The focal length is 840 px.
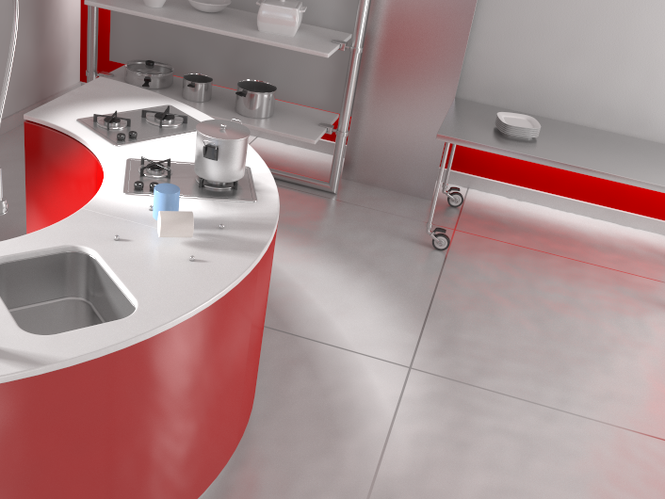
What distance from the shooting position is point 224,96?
522cm

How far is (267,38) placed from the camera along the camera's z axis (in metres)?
4.64

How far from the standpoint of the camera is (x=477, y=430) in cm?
338

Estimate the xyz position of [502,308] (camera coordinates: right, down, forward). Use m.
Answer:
(0.86, 0.30, 4.26)

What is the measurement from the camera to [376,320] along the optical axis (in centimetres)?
398

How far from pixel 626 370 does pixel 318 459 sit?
5.47ft

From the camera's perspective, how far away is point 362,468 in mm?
3084

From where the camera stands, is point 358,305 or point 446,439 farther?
point 358,305

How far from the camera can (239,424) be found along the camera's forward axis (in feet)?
9.49

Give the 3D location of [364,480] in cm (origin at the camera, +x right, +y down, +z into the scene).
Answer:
(11, 84, 303)

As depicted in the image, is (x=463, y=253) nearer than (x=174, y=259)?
No

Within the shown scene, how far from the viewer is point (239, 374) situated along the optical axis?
271 cm

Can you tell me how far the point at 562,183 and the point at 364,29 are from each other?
162 cm

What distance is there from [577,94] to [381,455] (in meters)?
2.69

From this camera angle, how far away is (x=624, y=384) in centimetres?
382

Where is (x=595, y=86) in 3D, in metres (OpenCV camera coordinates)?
(1.51, -0.94, 4.81)

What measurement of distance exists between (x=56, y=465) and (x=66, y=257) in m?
0.63

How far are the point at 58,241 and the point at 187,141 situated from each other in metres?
0.94

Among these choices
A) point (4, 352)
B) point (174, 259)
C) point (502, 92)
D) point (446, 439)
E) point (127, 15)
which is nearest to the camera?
point (4, 352)

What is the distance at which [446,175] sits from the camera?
517 cm

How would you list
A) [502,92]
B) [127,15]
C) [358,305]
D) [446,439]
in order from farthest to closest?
[127,15] > [502,92] > [358,305] > [446,439]

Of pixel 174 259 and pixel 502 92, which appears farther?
pixel 502 92

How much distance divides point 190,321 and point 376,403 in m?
1.37
